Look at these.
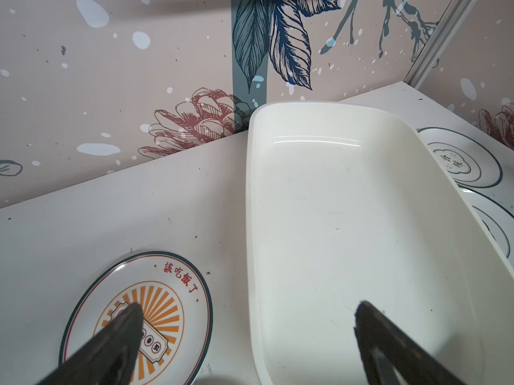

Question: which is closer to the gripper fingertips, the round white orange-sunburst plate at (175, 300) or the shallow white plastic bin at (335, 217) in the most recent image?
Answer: the round white orange-sunburst plate

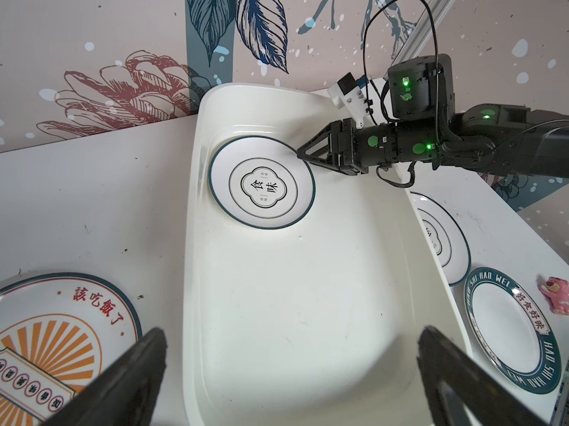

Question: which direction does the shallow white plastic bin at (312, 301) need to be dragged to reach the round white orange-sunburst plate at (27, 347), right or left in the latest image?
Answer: left

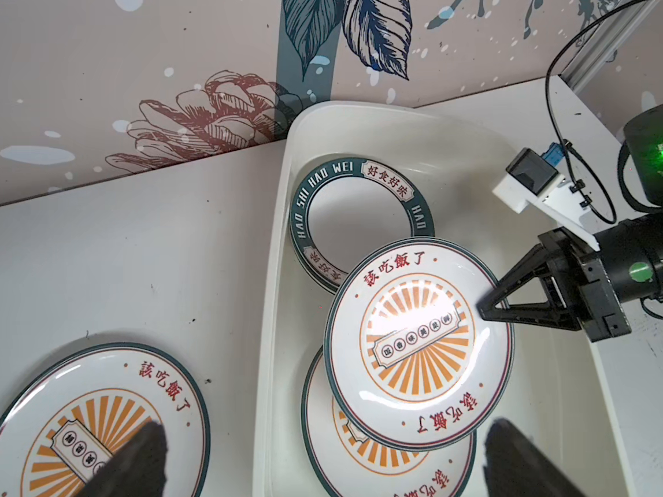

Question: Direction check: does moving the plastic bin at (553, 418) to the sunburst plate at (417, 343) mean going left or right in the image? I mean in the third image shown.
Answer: left

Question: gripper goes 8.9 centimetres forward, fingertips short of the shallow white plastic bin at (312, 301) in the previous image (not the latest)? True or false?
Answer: true

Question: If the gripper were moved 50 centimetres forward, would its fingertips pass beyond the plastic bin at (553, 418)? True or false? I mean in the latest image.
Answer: true

